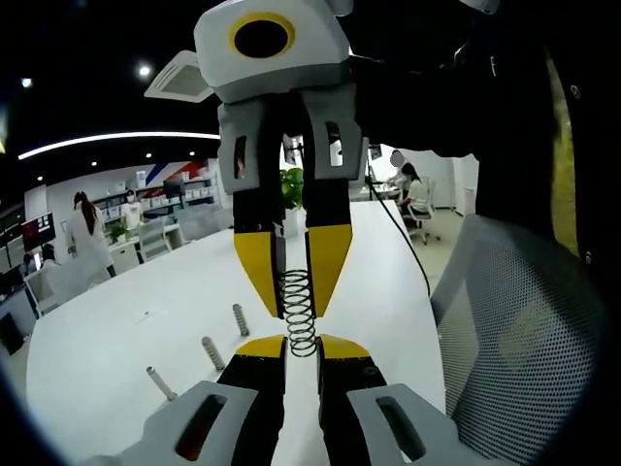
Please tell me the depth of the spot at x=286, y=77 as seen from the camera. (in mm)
roughly 82 mm
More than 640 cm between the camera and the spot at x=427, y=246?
no
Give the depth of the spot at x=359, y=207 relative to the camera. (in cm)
roughly 157.5 cm
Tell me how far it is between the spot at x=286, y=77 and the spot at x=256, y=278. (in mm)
roughly 107 mm
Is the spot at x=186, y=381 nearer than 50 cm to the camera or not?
yes
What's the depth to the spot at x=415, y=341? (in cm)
roughly 22.9 cm
